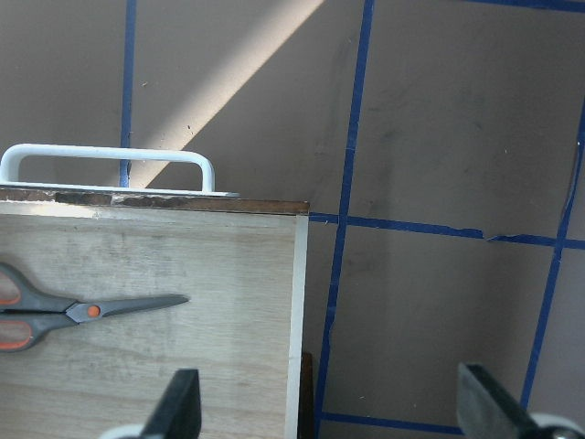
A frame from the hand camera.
Does the scissors near [31, 313] appear on the left or right relative to the tool tip? Answer in JSON. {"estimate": "left"}
The gripper needs to line up with the white bar handle; what side-to-side move does that take (cm)? Answer in JSON. Count right as positive. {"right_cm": -23.1}
Quick check: fingertips to the scissors near [31, 313], along the approach axis, how far (cm)? Answer in JSON. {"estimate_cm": 19.3}
How far do you have to raise or lower the gripper, in its own frame, to point straight at the white bar handle (cm)? Answer in JSON. Use signs: + is down. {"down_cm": -8.7}
Along the approach direction, how far must the gripper still advance to reach the white bar handle (cm)? Answer in JSON. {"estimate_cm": 17.2}
